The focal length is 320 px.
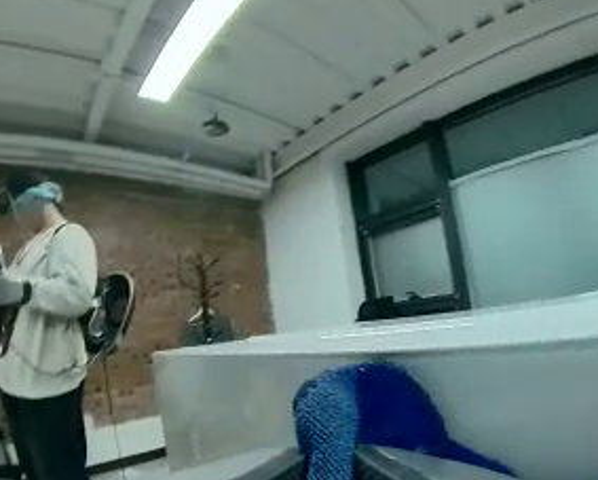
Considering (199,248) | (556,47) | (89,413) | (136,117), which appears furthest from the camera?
(199,248)

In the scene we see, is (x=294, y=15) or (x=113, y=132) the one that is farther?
(x=113, y=132)

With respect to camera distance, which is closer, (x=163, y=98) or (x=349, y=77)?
(x=163, y=98)

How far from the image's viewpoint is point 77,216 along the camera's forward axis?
2579 millimetres

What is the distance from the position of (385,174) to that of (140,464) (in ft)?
11.69

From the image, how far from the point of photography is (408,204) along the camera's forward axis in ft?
9.27

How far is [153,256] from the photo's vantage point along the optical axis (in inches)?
115.58

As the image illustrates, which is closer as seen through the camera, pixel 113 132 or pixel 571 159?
pixel 571 159

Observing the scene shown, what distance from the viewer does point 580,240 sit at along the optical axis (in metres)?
1.78

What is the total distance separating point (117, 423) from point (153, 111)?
2684mm

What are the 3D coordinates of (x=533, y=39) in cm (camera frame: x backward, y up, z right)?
(-178.0, 148.7, 158.1)

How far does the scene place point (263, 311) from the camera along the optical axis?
11.729 feet

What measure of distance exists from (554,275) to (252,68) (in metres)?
2.73

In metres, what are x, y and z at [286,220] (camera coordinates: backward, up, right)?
(-3.602, 0.215, -0.144)

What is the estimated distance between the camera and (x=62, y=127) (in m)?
2.59

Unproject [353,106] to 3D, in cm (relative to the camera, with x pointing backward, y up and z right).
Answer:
(-287.2, 123.6, 48.4)

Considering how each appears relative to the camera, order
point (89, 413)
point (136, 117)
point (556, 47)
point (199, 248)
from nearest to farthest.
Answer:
point (556, 47) < point (89, 413) < point (136, 117) < point (199, 248)

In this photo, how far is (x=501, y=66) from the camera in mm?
2005

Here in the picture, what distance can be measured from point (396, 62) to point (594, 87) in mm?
1568

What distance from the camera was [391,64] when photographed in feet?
7.99

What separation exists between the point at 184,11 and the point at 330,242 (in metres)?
2.18

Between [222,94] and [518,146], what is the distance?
96.45 inches

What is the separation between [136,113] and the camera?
265.5cm
